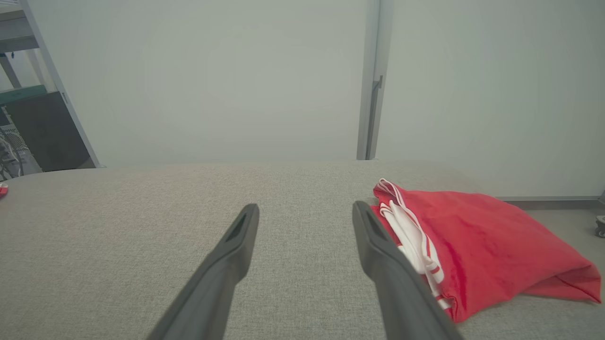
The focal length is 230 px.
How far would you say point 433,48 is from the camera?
64.7cm

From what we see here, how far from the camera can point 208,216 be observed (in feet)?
1.047

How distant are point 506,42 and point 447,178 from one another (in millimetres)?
542

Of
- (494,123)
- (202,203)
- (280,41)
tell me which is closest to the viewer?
(202,203)

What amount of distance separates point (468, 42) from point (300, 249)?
742mm

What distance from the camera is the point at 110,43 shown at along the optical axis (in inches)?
25.03

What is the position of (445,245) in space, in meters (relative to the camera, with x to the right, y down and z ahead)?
(0.155, 0.083, 0.250)

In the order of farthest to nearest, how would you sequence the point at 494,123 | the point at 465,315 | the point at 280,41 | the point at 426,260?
the point at 494,123, the point at 280,41, the point at 426,260, the point at 465,315

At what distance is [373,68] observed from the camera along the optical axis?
678 millimetres

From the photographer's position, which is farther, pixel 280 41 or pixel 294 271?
pixel 280 41

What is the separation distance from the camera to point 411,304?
0.063 m

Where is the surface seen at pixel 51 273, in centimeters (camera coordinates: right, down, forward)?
(-28.4, 11.8, 25.0)

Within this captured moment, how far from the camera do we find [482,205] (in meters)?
0.303

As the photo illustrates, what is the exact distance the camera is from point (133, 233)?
297 mm

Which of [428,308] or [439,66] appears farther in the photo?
[439,66]

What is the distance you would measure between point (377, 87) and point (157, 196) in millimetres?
635

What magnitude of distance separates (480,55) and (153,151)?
1.064 metres

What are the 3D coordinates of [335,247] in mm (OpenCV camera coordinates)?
(40, 91, 272)

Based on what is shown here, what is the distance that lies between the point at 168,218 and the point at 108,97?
637mm

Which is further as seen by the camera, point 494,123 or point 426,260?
point 494,123

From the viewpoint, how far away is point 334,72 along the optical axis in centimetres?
68.2

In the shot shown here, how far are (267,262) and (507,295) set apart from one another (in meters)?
0.237

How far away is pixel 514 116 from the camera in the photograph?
723mm
